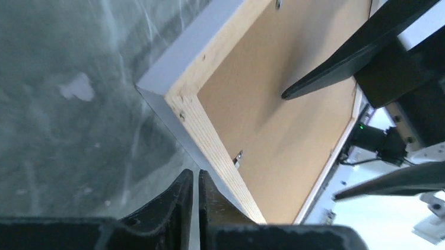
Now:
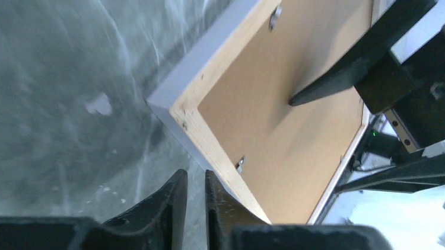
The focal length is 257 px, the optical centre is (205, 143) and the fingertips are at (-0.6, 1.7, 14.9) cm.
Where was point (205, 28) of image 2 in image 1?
[206, 1]
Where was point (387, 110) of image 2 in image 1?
[389, 103]
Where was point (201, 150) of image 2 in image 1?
[198, 143]
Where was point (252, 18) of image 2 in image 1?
out of view
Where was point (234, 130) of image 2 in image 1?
[233, 121]
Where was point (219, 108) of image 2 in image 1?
[220, 96]
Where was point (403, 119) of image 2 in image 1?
[408, 114]
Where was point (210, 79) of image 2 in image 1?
[212, 61]
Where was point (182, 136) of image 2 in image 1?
[177, 127]
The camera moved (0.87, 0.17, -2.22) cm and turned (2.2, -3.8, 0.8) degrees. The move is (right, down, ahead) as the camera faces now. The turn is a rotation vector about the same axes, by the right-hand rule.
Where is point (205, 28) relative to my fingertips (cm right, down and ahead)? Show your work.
In image 1: (206, 1)
Lens distortion: small
Without the rotation = (206, 1) rotated by (-2.2, 3.8, -0.8) degrees = (221, 13)
Parallax in x = 221 - 205 = 16 px
Pixels from centre = 221 - 205 = 16 px
Depth = (focal length * move right - pixels from centre * move ahead) / parallax = (257 * 0.87 - 16 * (-2.22)) / 16 = (223.59 - (-35.52)) / 16 = 259.11 / 16 = 16.2 cm
Right of the camera = (x - centre x) * depth / focal length = (205 - 205) * 16.2 / 257 = 0.0 cm
Down from the camera = (y - centre y) * depth / focal length = (28 - 143) * 16.2 / 257 = -7.2 cm
From the fingertips = (right, down, depth) - fingertips = (0.0, -7.2, 16.2) - (-0.6, 1.7, 14.9) = (0.6, -8.9, 1.3) cm
Is that point where the fingertips would close? no
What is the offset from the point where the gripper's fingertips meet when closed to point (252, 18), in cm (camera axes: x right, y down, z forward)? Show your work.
In image 1: out of view, so can't triangulate
Estimated depth: about 15.6 cm
Right of the camera = (x - centre x) * depth / focal length = (252 - 205) * 15.6 / 257 = 2.9 cm
Down from the camera = (y - centre y) * depth / focal length = (18 - 143) * 15.6 / 257 = -7.6 cm
From the fingertips = (right, down, depth) - fingertips = (2.9, -7.6, 15.6) - (-0.6, 1.7, 14.9) = (3.5, -9.3, 0.7) cm
Is that point where the fingertips would close? no
